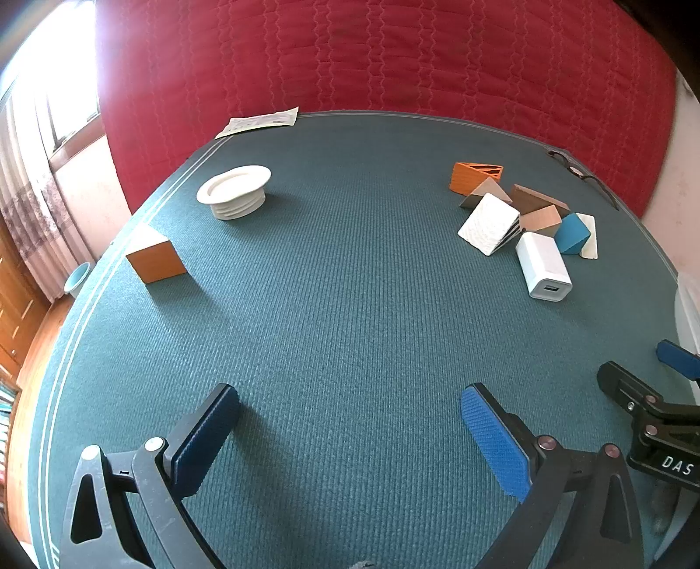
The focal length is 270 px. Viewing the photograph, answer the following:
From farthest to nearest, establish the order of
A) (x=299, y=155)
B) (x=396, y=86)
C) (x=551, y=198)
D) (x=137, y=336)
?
(x=396, y=86), (x=299, y=155), (x=551, y=198), (x=137, y=336)

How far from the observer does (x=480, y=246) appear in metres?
0.172

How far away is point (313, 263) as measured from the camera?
0.164 metres

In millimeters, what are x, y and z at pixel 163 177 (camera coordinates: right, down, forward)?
(-499, -348, 528)

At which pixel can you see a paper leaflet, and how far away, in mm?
[260,121], 381 mm

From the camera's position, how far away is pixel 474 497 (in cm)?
8.3

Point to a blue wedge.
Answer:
(571, 233)

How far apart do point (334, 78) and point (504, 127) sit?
0.377 m

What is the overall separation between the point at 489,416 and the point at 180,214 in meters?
0.283

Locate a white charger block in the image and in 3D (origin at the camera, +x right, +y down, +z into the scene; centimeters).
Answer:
(544, 266), at (11.9, -2.6, 13.6)

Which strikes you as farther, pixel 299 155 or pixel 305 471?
pixel 299 155

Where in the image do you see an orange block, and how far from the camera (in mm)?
(155, 260), 145 mm

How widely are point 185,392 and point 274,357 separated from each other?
1.99 inches

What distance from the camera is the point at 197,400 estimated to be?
0.359ft

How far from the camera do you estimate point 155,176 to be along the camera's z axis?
0.521 m

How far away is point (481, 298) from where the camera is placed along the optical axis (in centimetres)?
14.7

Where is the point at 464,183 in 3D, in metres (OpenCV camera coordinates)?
(0.102, -0.112, 0.210)

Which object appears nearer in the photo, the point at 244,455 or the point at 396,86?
the point at 244,455

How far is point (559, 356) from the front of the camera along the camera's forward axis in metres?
0.121

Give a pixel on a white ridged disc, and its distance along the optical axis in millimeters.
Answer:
(233,190), 191 millimeters

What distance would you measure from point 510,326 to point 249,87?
0.609 m

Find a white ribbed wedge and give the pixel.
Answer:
[489,223]

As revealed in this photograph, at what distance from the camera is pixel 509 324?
0.446 ft
